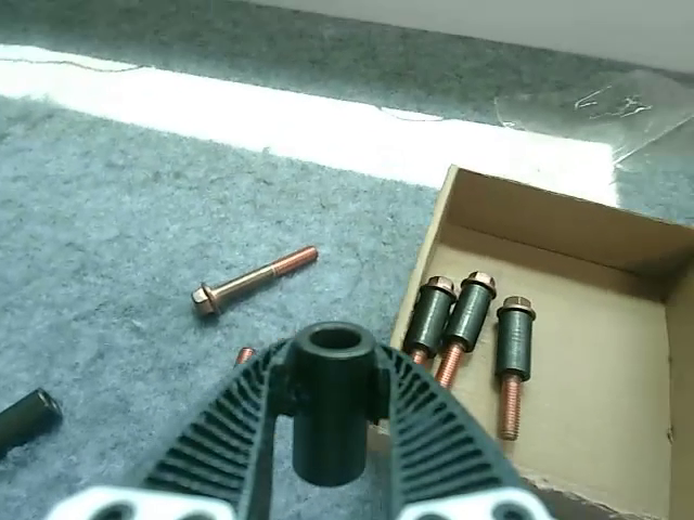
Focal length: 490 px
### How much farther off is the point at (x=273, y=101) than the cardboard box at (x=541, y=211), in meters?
0.093 m

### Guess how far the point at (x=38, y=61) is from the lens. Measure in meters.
0.392 m

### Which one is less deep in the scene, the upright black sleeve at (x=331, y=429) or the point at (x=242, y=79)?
the upright black sleeve at (x=331, y=429)

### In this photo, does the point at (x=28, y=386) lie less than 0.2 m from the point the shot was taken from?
no

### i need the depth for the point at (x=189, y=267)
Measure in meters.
0.292 m

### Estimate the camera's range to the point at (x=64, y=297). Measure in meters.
0.276 m

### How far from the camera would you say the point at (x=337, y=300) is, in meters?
0.284 m

